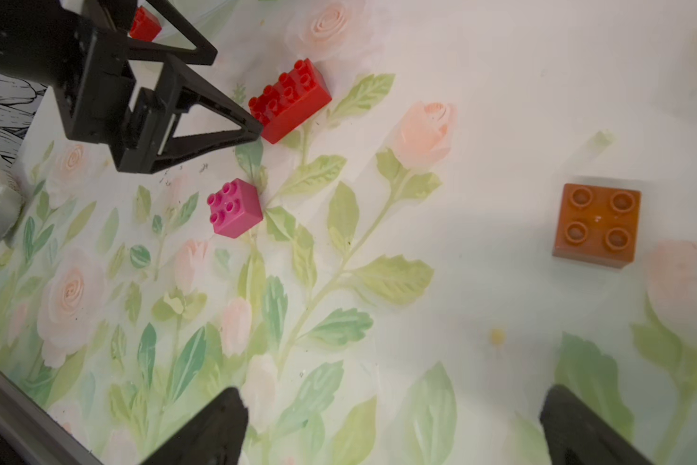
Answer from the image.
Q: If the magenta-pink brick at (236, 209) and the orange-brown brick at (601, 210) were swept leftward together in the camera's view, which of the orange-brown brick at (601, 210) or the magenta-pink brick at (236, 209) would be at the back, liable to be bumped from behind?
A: the orange-brown brick
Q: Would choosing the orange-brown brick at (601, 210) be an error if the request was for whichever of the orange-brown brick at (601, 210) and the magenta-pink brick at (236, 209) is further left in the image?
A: yes
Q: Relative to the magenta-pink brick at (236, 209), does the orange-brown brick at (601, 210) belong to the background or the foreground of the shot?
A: the foreground
